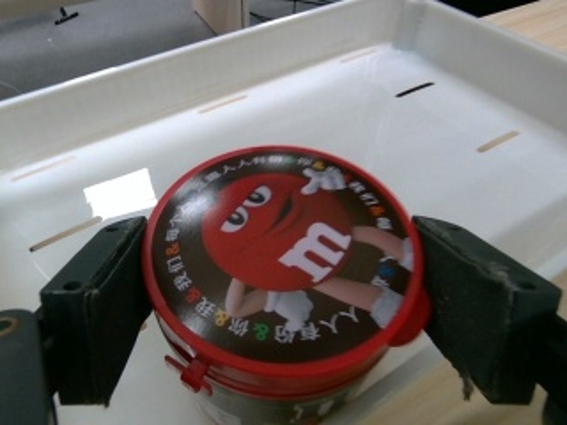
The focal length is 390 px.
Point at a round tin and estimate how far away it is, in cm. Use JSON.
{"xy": [284, 262], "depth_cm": 8.2}
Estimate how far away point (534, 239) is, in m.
0.18
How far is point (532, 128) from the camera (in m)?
0.23
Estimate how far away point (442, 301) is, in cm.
8.2
